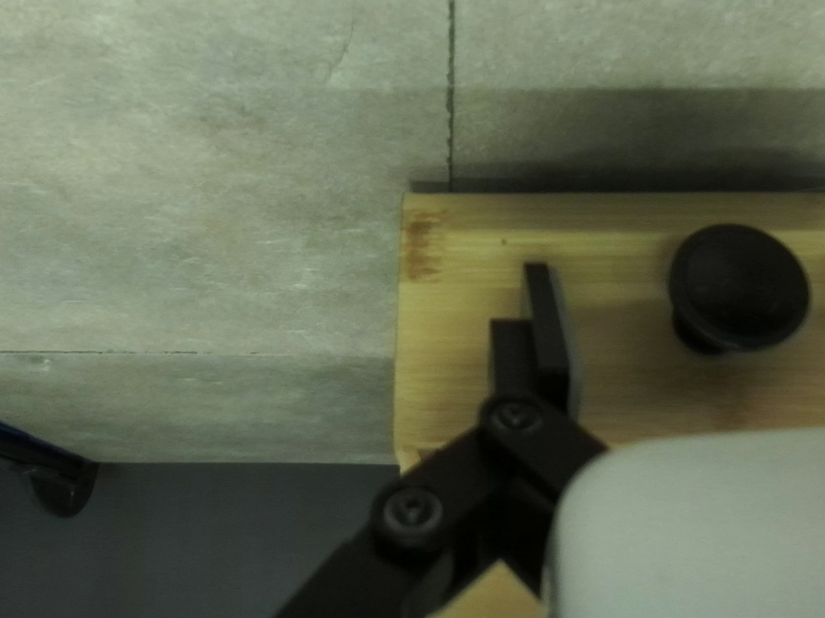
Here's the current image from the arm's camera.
The round black knob at pixel x=738, y=285: how wide? Answer in cm. Digits only.
Answer: 3.2
Report the depth value at the round black knob at pixel x=738, y=285. Answer in cm. Digits only.
Answer: 16.3
